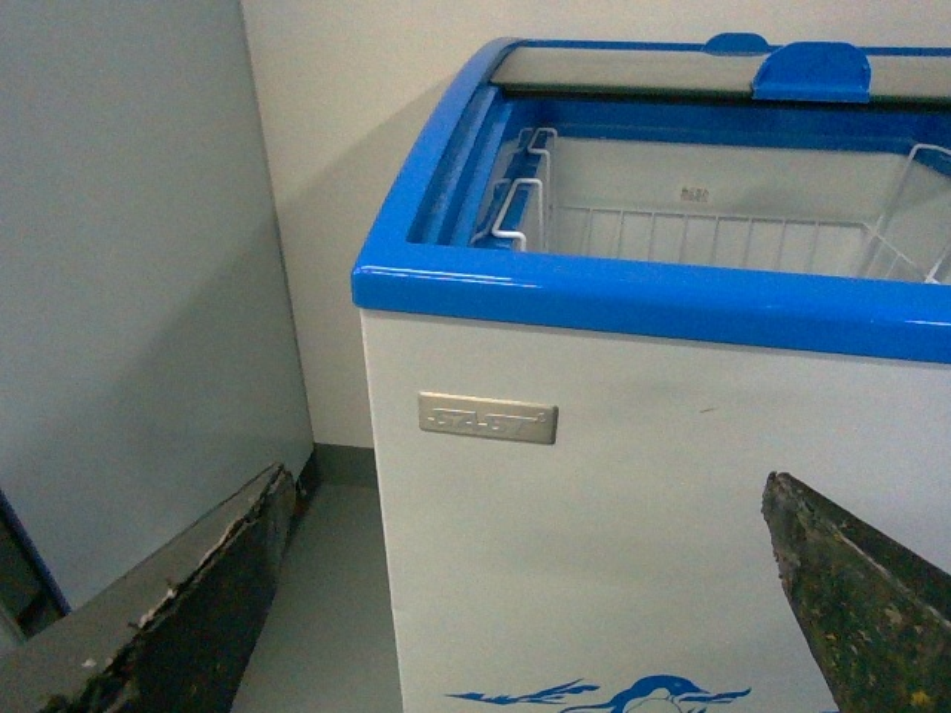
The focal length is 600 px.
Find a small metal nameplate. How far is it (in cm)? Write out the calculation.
Location: (523, 422)
Edge pixels: (419, 411), (557, 425)
Span in pixels = √((557 - 419)² + (425 - 411)²) = 139 px
True span ≈ 7.3 cm
Distance from the camera = focal length × true span / span in pixels = 600 × 7.3 / 139 = 31.5 cm
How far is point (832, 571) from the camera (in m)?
0.084
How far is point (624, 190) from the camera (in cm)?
75.2
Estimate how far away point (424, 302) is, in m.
0.282
